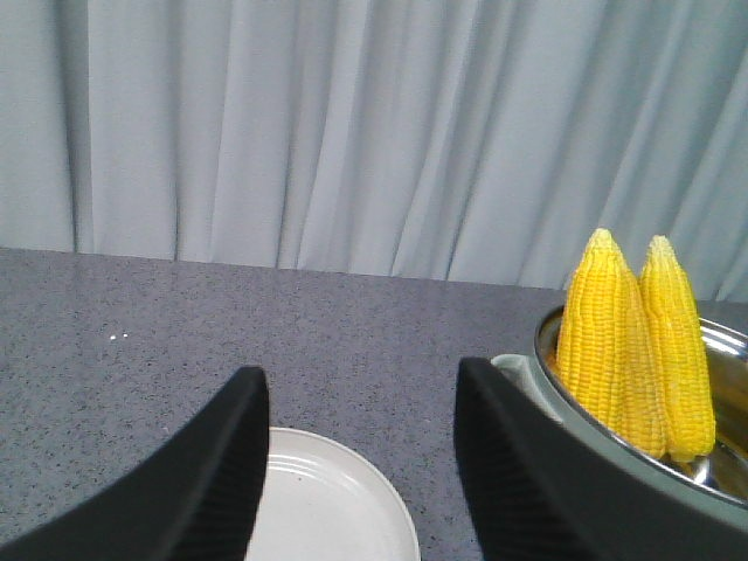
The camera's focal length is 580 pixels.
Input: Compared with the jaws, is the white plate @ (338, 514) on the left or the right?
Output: left
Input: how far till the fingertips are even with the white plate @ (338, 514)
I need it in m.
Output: 0.222
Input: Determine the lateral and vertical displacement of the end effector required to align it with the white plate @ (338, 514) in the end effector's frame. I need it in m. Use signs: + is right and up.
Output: -0.012, -0.255
